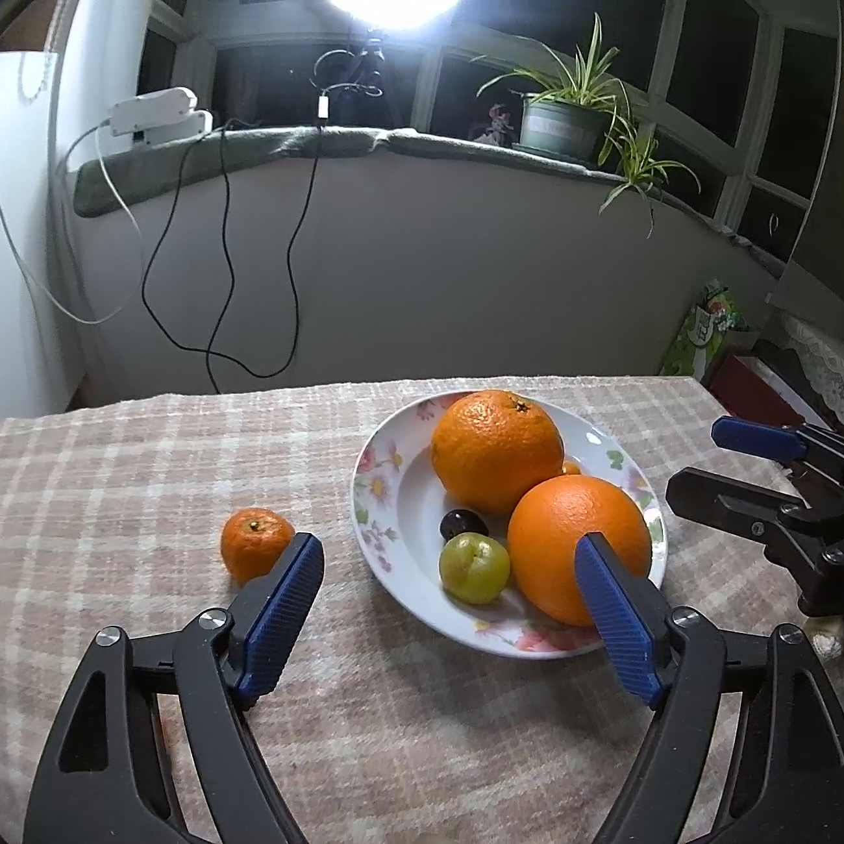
1. Project the centers of the green plum and the mandarin at <253, 543> onto the image's horizontal axis. Which end of the resulting interval, right or left, comes from the mandarin at <253, 543>?
left
2. Taking error as where the robot ended minus where it should be, in image x increasing rightward: if it should be at the mandarin at <253, 543> but ended at the green plum, is the error negative or positive?
positive
3. Would a small pan to the left move the checked cloth at <133, 468> closer to the edge of the picture?
no
